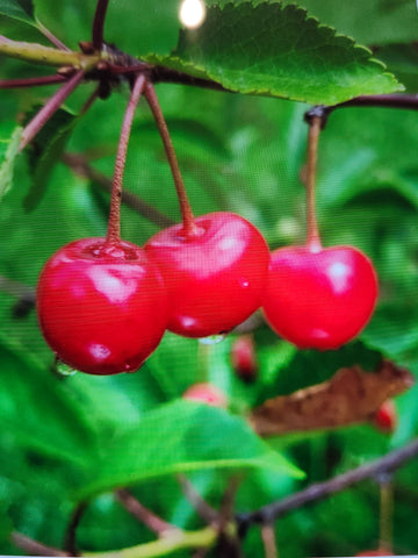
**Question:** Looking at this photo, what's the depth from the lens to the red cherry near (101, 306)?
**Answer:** 14.4 centimeters

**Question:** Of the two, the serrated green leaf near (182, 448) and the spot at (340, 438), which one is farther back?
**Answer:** the spot at (340, 438)

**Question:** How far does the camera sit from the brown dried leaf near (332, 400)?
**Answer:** 20.6 centimeters

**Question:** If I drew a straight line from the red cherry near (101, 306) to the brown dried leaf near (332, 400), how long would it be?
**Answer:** 7.8 centimeters

